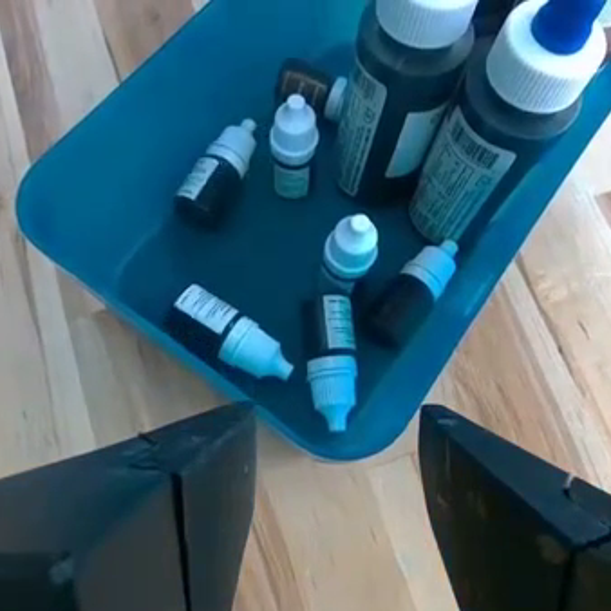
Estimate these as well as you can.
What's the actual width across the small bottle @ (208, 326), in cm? 1.7
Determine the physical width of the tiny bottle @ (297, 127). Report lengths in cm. 1.7
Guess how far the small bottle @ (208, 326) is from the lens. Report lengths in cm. 20.0
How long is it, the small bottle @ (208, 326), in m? 0.047
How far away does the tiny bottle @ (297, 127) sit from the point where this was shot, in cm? 20.4
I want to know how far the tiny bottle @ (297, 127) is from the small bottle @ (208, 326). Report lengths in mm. 76
